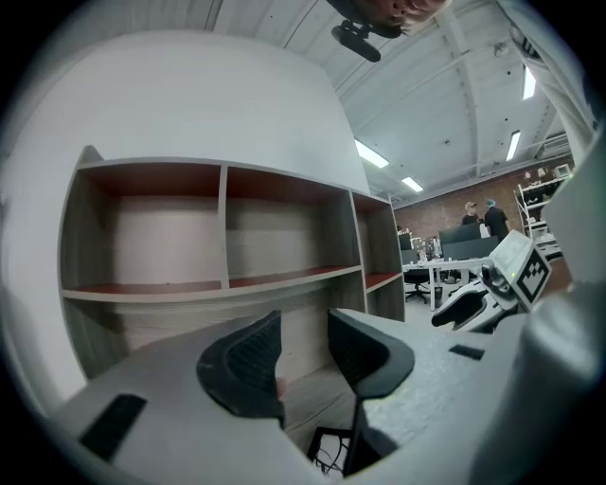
The distance from the camera to pixel (344, 334) is 75 millimeters.
Out of pixel (266, 151) and pixel (352, 337), the one further from the camera is pixel (266, 151).
Looking through the camera, pixel (306, 325) is about 386 millimeters away.
Weighing pixel (418, 225) against pixel (340, 338) for camera distance, the nearer is pixel (340, 338).
From where the picture was taken, pixel (384, 118) is about 1577 millimeters away.
distance from pixel (266, 151) to pixel (352, 337) is roughly 502 millimeters
